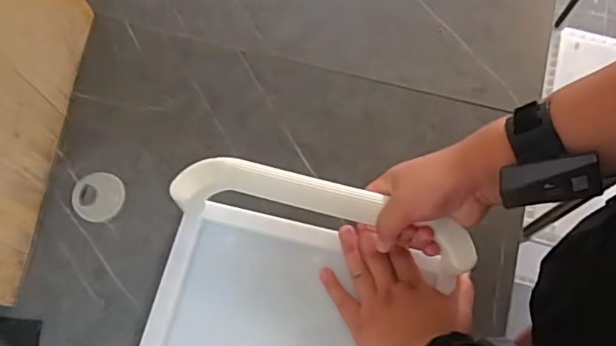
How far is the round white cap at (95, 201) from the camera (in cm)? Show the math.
Opposite edges: (71, 197), (125, 197)
True size ~ 6.3 cm
Size in pixels = 125 - 71 = 54 px
Focal length ~ 530 px
Depth = focal length * true size / size in pixels = 530 * 6.3 / 54 = 61.8 cm
